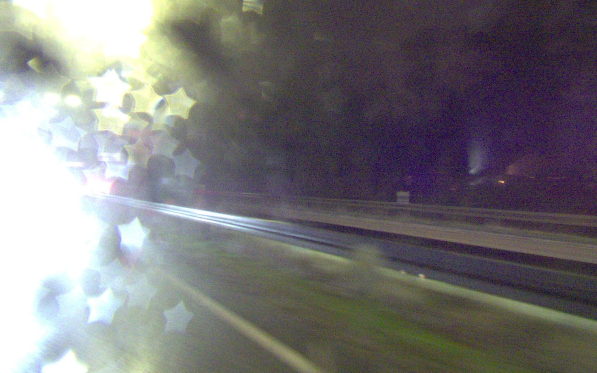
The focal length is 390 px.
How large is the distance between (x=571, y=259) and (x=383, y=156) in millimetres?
15244

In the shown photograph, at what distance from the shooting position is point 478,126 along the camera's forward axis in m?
25.7

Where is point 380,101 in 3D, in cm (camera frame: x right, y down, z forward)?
(1153, -1162, 5519)

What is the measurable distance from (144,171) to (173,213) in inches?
2921

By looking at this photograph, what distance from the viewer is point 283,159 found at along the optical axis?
59.6m

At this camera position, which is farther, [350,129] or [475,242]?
[350,129]

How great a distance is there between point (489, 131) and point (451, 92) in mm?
15650

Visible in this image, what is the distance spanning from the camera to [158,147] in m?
56.0

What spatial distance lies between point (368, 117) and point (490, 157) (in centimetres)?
913

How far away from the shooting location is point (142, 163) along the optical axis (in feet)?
214

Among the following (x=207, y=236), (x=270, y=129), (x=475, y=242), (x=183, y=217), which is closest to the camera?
(x=207, y=236)

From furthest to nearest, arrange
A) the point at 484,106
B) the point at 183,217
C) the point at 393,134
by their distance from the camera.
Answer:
1. the point at 393,134
2. the point at 484,106
3. the point at 183,217

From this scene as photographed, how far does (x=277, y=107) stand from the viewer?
52.4 meters

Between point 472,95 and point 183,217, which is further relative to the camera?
point 472,95

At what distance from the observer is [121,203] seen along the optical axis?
15.9 meters

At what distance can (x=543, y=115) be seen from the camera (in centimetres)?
2619

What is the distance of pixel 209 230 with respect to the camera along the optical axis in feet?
28.6

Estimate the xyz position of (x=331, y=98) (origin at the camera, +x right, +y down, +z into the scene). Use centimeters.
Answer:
(232, -599, 2738)

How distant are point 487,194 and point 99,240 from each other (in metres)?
15.6

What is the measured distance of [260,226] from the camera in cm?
679

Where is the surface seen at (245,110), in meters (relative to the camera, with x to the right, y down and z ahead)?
(-6.22, -8.63, 45.78)

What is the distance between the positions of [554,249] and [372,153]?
1948 centimetres
